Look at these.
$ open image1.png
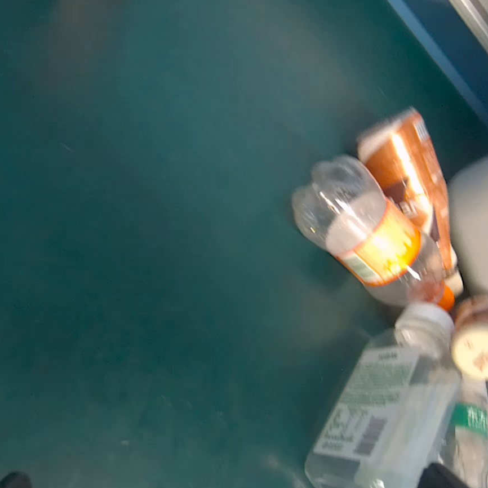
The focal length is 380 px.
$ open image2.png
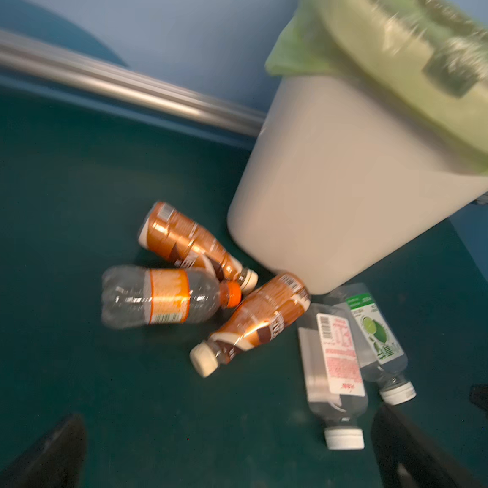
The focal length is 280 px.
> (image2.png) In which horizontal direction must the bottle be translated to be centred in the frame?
right
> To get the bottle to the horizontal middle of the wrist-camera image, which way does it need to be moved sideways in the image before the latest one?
left
